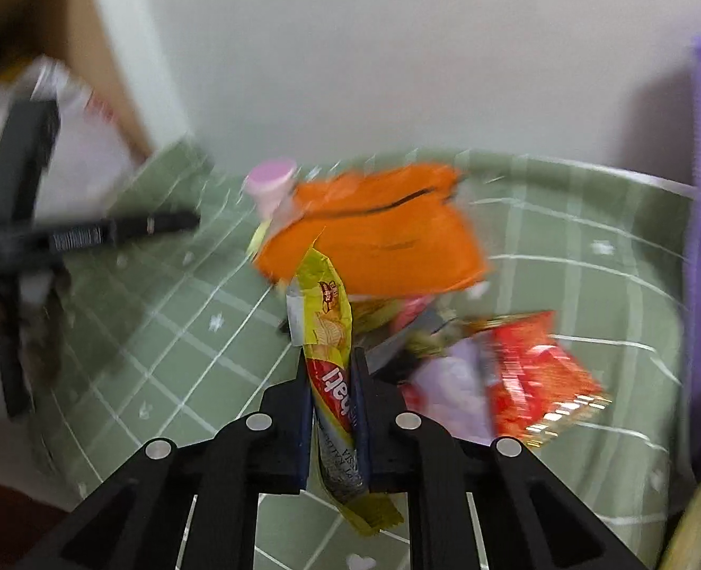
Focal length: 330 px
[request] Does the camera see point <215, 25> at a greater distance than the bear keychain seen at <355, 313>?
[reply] bear keychain not found
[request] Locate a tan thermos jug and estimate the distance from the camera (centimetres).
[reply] not in the image
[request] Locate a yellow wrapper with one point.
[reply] <329, 313>
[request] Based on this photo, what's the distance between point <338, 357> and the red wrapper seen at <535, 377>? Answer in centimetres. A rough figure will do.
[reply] approximately 12cm
